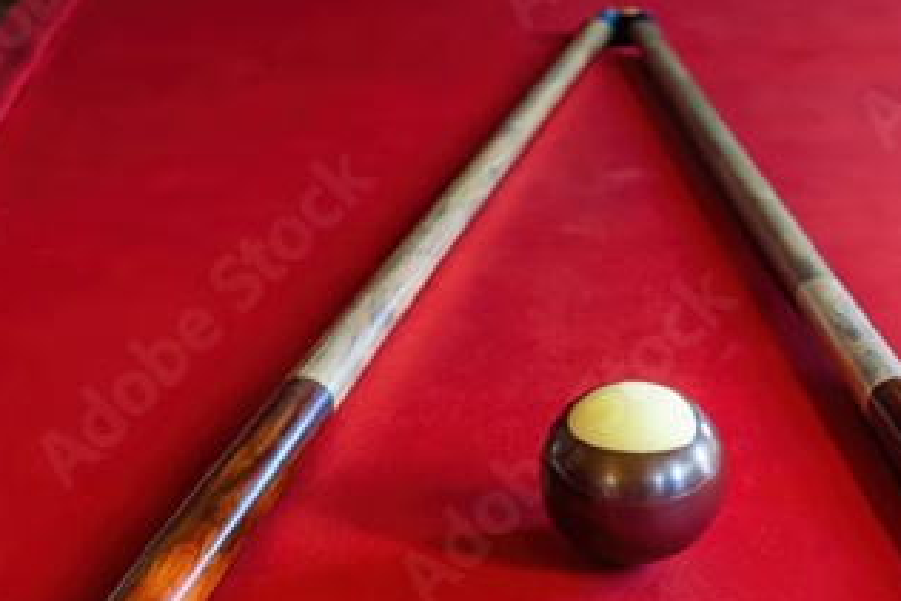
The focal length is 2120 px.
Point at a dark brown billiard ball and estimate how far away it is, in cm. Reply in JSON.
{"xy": [631, 474], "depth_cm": 72.3}
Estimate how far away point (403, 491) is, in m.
0.811
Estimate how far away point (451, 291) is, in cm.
95.4
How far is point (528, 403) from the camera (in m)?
0.866
